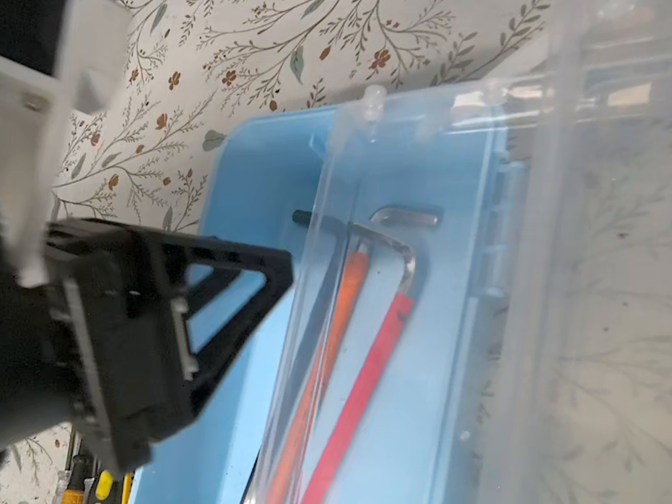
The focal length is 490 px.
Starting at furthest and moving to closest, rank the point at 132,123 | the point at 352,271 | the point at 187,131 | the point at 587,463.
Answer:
the point at 132,123 → the point at 187,131 → the point at 352,271 → the point at 587,463

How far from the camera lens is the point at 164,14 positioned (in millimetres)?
496

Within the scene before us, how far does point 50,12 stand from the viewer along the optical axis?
0.14 m

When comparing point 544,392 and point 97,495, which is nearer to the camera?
point 544,392

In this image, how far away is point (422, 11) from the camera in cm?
34.3

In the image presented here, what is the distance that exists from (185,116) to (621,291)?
347mm

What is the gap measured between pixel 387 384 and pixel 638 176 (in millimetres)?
146

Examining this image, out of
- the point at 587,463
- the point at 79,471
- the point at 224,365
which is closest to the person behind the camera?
the point at 224,365

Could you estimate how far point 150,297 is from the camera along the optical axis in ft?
0.47

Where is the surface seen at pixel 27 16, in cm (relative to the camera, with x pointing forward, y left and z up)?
(13.3, 9.0, 6.5)

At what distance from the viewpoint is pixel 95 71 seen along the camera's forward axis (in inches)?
5.81

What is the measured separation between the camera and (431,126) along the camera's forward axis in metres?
0.21

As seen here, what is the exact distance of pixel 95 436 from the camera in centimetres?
13.9

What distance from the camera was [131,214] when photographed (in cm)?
42.7

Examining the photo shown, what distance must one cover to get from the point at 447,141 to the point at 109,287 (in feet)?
0.48

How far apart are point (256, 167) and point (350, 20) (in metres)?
0.14

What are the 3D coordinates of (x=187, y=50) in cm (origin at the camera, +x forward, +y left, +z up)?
(45.8, 14.5, 17.8)

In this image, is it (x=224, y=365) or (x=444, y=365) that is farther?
(x=444, y=365)

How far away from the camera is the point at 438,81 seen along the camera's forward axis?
0.32m

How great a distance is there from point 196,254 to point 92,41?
71 millimetres

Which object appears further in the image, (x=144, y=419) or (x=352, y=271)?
(x=352, y=271)

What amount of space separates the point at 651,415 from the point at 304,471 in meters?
0.16

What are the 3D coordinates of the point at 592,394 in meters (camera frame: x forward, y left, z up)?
(0.233, -0.107, -0.059)
